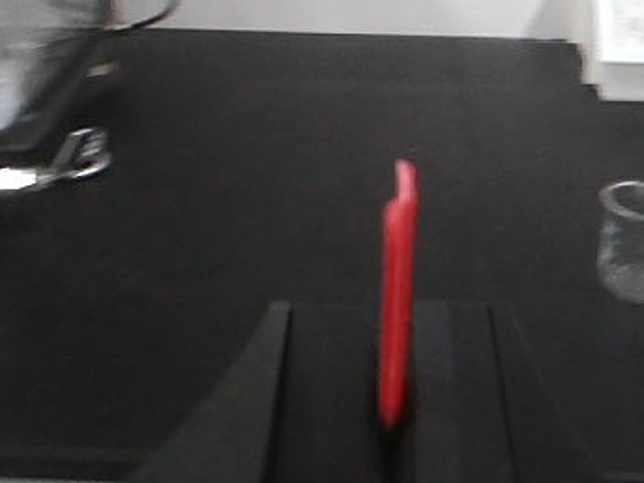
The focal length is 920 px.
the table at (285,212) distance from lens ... 75.9 cm
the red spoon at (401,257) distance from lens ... 10.0 cm
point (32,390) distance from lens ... 58.8 cm
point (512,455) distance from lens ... 8.9 cm
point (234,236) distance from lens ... 72.9 cm
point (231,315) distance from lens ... 64.3 cm
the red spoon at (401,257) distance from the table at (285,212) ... 66.0 cm
